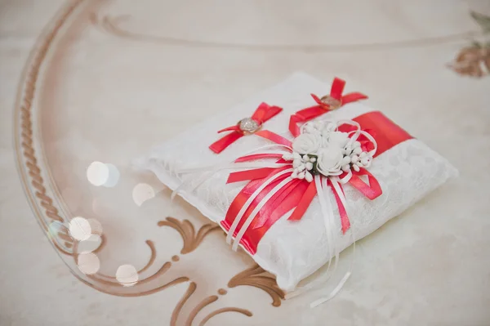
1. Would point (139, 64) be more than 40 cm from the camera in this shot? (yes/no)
yes
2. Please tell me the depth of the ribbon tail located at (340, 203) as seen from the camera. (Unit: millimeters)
approximately 561 mm
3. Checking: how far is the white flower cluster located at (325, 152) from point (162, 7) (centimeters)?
approximately 38.5 cm
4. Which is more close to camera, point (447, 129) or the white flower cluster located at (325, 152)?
the white flower cluster located at (325, 152)
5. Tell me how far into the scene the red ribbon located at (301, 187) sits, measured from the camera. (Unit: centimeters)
approximately 56.6 cm
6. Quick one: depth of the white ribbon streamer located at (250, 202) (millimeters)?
approximately 559 mm
